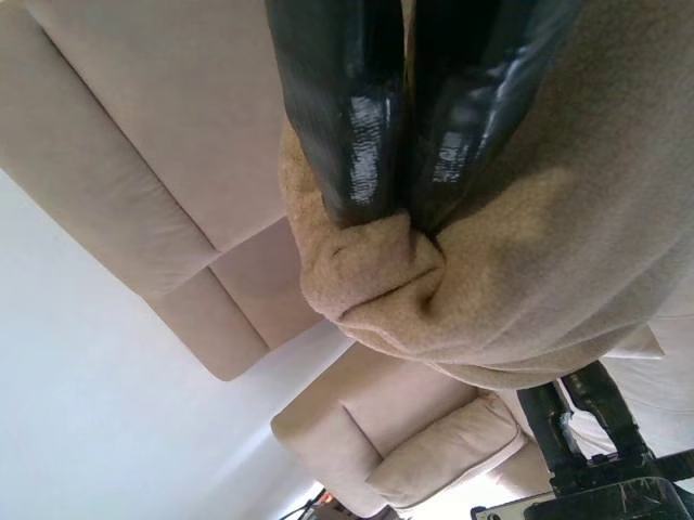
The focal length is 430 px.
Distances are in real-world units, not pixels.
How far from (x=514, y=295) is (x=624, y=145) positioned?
0.03 metres

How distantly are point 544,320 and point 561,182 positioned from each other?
0.098ft

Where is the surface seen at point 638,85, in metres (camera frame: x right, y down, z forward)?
(0.049, -0.031, 0.074)

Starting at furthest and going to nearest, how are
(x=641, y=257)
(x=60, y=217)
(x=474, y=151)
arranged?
(x=60, y=217), (x=641, y=257), (x=474, y=151)

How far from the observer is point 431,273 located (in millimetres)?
84

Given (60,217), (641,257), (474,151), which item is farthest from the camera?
(60,217)

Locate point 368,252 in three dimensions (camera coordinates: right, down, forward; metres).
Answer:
(0.003, -0.002, 0.079)

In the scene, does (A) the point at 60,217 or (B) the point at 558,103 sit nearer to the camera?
(B) the point at 558,103

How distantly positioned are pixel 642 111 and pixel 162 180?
93.4 centimetres

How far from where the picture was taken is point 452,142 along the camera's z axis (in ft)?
0.21

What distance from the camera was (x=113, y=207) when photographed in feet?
2.86

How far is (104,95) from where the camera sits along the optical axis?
793mm

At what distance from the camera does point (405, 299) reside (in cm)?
8.2

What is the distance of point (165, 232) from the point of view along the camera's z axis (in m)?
0.92

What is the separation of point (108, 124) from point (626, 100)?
92.7 centimetres

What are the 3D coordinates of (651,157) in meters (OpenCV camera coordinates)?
(0.056, -0.020, 0.080)

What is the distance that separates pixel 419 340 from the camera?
82mm

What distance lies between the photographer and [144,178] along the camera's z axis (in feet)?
2.87

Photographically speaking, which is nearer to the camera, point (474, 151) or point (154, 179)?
point (474, 151)

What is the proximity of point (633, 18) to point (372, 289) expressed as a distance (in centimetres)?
6.3

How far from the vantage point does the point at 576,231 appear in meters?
0.08

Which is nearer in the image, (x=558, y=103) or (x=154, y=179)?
(x=558, y=103)
